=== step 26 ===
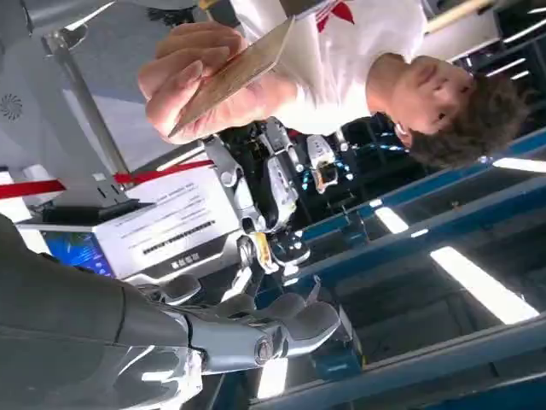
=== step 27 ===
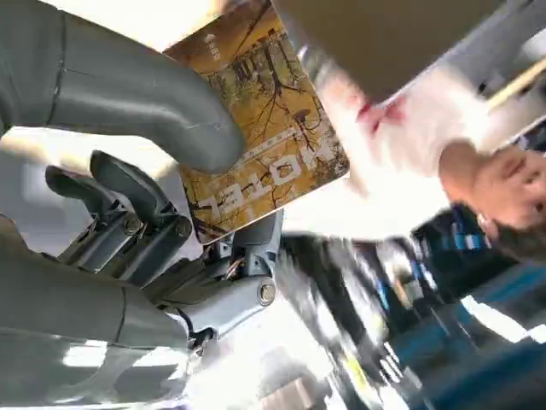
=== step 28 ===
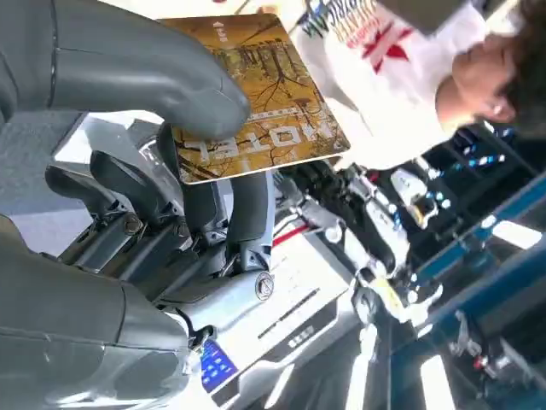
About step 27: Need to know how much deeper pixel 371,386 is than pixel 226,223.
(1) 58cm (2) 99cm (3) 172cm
(3)

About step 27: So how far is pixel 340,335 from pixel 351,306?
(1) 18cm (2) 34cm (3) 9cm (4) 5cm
(1)

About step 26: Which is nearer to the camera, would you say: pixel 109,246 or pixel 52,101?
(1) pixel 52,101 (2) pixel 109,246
(1)

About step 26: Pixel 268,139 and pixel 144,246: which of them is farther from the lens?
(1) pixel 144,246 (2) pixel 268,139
(1)

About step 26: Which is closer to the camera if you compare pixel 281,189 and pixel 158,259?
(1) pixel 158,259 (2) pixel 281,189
(2)

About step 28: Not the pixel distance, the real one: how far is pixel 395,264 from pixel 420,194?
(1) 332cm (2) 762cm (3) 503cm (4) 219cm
(4)

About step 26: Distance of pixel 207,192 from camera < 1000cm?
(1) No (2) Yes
(2)

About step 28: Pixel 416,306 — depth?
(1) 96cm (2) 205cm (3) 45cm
(2)

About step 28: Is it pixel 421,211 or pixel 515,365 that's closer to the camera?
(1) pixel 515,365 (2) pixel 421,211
(1)

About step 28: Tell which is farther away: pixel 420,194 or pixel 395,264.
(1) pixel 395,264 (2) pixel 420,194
(2)

